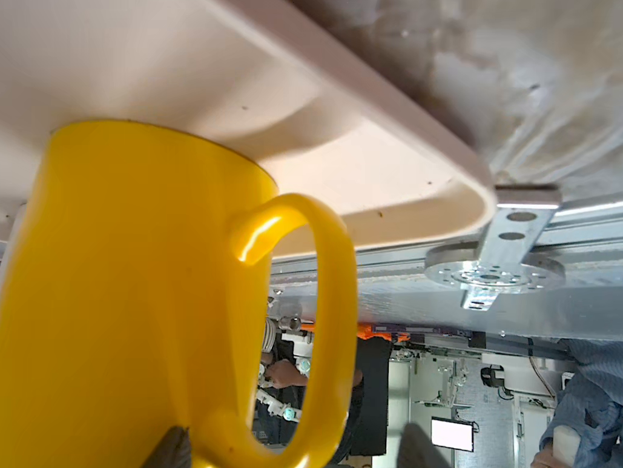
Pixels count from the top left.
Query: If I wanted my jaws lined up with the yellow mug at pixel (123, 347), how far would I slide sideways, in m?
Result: I'd say 0.040m left.
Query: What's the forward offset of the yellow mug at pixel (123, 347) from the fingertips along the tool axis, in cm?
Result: Roughly 1.3cm.
